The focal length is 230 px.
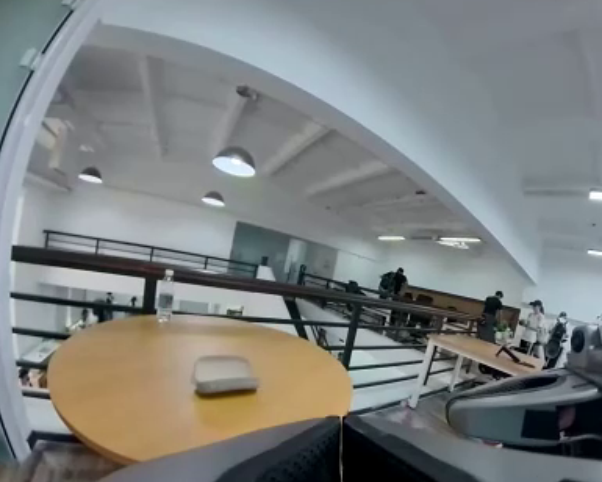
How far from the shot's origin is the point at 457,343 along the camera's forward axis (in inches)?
70.54

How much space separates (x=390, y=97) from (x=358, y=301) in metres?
1.741

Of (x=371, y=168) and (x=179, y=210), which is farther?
(x=179, y=210)

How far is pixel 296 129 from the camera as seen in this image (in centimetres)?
462.8

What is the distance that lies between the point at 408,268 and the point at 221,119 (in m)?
6.077

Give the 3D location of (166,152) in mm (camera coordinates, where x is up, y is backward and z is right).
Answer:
(2414, -6028, -3520)

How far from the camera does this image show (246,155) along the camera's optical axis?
2960 millimetres

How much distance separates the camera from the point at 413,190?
5178 millimetres

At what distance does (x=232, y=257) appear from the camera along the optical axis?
668.5 cm

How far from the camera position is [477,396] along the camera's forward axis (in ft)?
0.368

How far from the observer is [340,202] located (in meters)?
6.867

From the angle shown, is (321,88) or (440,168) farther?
(440,168)

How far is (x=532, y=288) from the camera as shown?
429.6cm

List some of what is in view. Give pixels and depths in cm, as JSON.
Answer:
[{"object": "case", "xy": [225, 373], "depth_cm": 54.4}]

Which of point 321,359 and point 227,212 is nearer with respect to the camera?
point 321,359

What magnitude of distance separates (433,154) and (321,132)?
101.33 inches

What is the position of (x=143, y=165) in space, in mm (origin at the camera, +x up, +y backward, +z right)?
(2131, -5911, -4139)

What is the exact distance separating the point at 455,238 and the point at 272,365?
6612 millimetres
